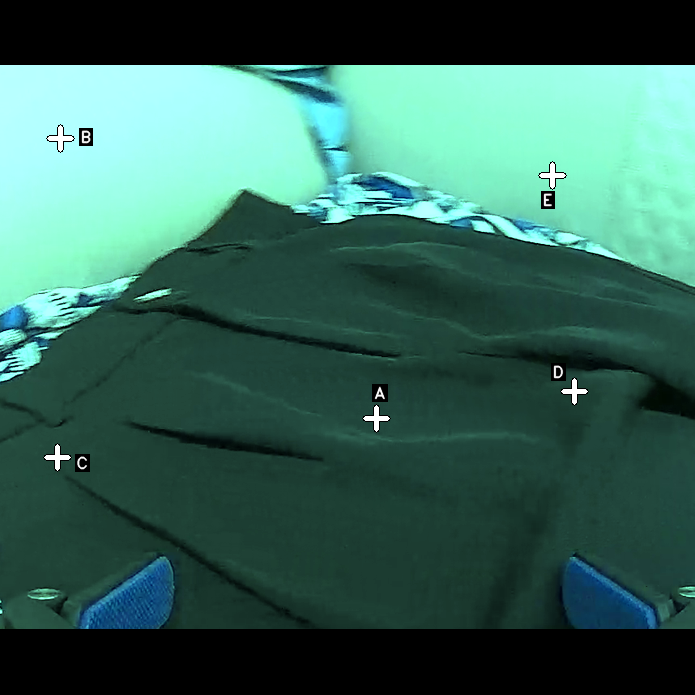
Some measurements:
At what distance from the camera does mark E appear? 20.5 in
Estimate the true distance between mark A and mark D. 3.2 in
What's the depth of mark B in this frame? 14.5 in
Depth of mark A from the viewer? 8.9 in
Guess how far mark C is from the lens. 8.2 in
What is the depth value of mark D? 9.2 in
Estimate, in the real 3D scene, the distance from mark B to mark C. 10.3 in
